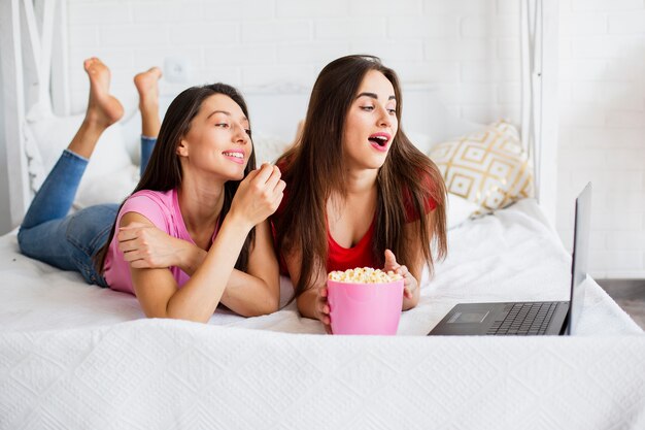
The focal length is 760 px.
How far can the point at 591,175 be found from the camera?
9.24 ft

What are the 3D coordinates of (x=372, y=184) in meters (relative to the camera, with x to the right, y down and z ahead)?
(0.10, -0.06, 1.58)

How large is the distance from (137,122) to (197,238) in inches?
58.8

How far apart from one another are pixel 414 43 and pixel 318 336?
2.05 metres

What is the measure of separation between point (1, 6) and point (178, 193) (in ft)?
4.80

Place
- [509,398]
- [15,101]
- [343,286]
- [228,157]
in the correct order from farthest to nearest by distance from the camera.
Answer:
[15,101] → [228,157] → [343,286] → [509,398]

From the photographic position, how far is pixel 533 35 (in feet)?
8.62

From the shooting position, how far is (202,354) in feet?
3.25

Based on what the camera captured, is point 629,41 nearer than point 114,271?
No

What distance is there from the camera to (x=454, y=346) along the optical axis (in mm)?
958

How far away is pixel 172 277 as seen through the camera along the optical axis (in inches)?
52.2

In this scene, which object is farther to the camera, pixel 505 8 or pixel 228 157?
pixel 505 8

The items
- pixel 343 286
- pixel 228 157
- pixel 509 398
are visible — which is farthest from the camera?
pixel 228 157

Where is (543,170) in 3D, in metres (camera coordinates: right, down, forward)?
(0.73, -0.15, 2.52)

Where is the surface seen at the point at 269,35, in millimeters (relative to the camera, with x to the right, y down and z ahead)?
(-199, -674, 2863)

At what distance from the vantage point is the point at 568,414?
0.93m

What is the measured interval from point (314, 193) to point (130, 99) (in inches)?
64.2

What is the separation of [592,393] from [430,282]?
75cm

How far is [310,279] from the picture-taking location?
1.48m

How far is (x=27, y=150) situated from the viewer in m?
2.64

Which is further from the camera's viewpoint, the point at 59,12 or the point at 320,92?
the point at 59,12

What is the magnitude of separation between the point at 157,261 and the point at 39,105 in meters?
1.65

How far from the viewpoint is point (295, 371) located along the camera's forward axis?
0.97 meters
